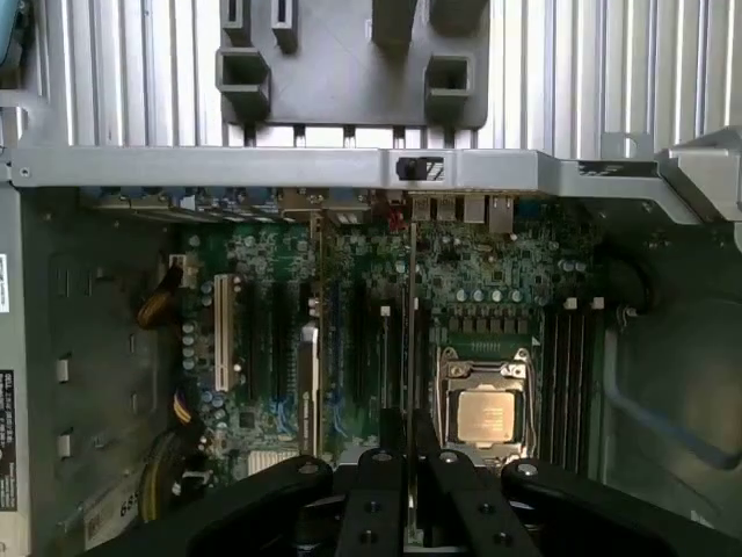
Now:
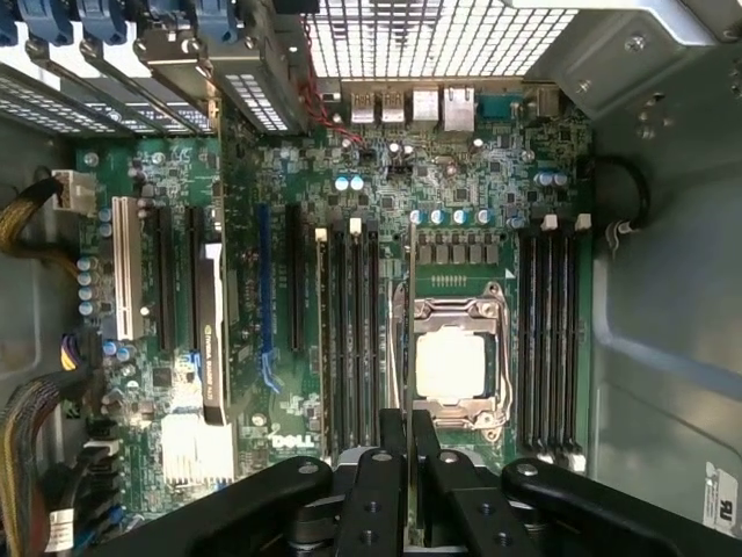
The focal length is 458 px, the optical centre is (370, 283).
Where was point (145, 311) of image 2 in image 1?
[238, 367]
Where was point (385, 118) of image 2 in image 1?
[439, 218]
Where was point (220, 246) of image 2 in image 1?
[317, 330]
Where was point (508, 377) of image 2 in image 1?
[532, 426]
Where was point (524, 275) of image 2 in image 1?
[548, 343]
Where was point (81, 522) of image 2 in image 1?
hidden
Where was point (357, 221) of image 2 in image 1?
[415, 300]
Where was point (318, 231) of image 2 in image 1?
[383, 308]
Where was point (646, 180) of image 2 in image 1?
[649, 280]
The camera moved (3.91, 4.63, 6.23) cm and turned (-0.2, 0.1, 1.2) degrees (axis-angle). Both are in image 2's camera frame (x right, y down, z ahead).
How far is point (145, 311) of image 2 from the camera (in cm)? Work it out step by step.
Same point in image 1: (238, 367)
Lens distortion: small
With the camera's turn undone = (238, 367) rotated by (0.2, -0.1, -1.2) degrees = (239, 368)
Shift in x = 239 - 145 = 94 px
Pixels from centre = 239 - 370 = -131 px
Depth = (focal length * move right - pixels from centre * move ahead) / shift = (458 * 3.91 - (-131) * 6.23) / 94 = (1790.78 - (-816.13)) / 94 = 2606.91 / 94 = 27.7 cm
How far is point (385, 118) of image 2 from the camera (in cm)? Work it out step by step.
Same point in image 1: (439, 218)
Lens distortion: small
With the camera's turn undone = (439, 218) rotated by (0.2, -0.1, -1.2) degrees = (437, 215)
Shift in y = 215 - 118 = 97 px
Pixels from centre = 215 - 283 = -68 px
Depth = (focal length * move down - pixels from centre * move ahead) / shift = (458 * 4.63 - (-68) * 6.23) / 97 = (2120.54 - (-423.64)) / 97 = 2544.18 / 97 = 26.2 cm
